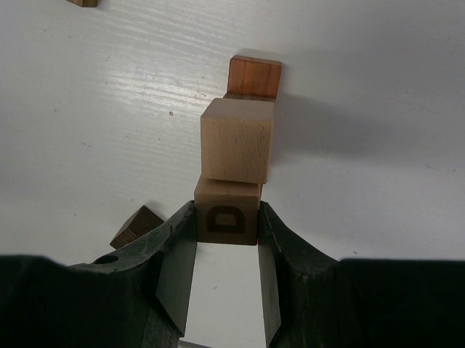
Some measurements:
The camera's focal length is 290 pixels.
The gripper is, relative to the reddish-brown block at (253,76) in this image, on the left.
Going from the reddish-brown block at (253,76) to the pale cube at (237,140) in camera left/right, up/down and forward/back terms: 0.009 metres left, 0.042 metres down and 0.045 metres back.
